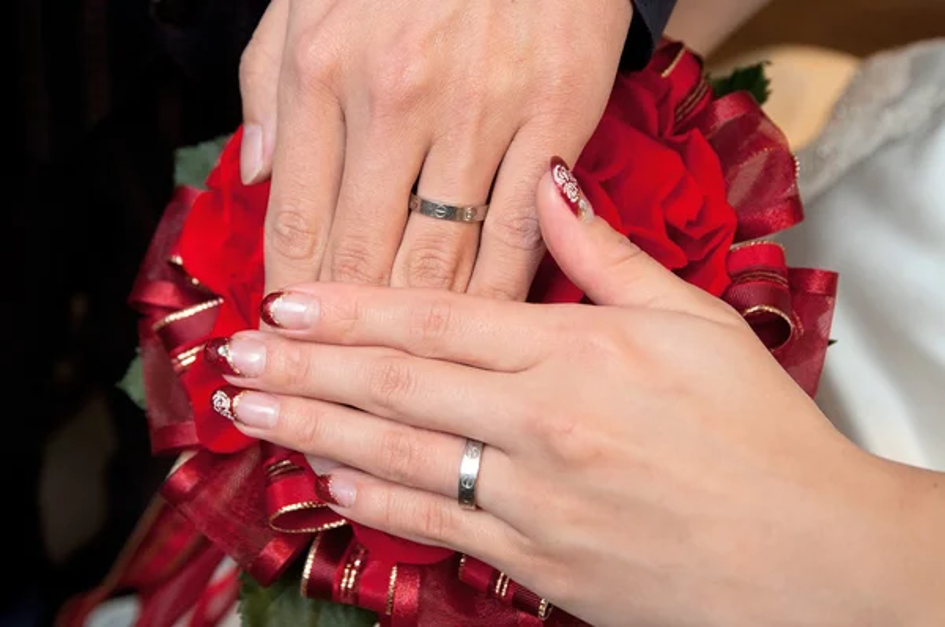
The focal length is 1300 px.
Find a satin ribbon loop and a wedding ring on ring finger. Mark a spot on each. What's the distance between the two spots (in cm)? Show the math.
Satin ribbon loop: pixel (753, 166), depth ≈ 37.4 cm
Wedding ring on ring finger: pixel (448, 210), depth ≈ 34.0 cm
Offset across the image ≈ 8.9 cm
Depth offset = 37.4 − 34.0 = 3.4 cm
Distance = √(offset across the image² + depth offset²) = √(8.9² + 3.4²) = 9.5 cm
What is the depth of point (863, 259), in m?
0.39
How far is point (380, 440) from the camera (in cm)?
33.1
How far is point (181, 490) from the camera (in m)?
0.36
